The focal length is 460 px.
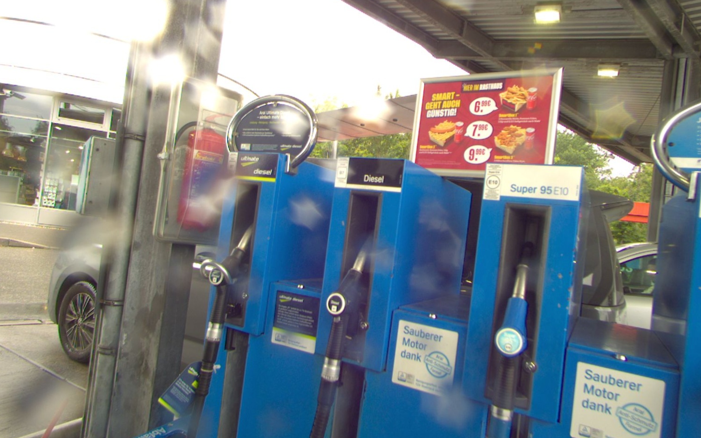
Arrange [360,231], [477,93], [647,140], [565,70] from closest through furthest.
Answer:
[565,70] < [477,93] < [360,231] < [647,140]

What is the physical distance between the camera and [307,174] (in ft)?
4.50

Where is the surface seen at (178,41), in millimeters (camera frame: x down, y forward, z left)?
(-750, 1987, 752)

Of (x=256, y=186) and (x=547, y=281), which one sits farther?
(x=547, y=281)

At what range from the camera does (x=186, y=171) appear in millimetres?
1795

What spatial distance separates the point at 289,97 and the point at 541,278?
1.52 meters

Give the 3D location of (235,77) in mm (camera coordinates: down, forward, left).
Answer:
(-580, 1944, 492)

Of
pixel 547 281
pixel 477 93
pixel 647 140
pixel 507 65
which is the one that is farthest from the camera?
pixel 647 140

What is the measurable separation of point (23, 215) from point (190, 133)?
45.7 feet

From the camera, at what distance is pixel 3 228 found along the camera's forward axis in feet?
35.7

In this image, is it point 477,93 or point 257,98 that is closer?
point 257,98

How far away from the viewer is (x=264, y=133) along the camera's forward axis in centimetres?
135

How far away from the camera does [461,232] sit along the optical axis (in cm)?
161

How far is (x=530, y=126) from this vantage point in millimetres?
1244

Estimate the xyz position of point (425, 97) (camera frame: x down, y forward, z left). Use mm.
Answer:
(-336, 1322, -215)

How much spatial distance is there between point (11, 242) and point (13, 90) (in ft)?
18.8

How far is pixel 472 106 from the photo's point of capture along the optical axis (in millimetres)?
1442

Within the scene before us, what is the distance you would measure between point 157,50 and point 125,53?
18cm

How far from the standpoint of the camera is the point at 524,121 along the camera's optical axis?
4.11 ft

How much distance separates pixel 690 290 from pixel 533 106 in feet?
2.18

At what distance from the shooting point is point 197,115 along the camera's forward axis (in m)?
1.89

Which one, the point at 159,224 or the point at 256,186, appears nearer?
the point at 256,186

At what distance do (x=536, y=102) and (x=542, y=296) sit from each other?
50.4 inches
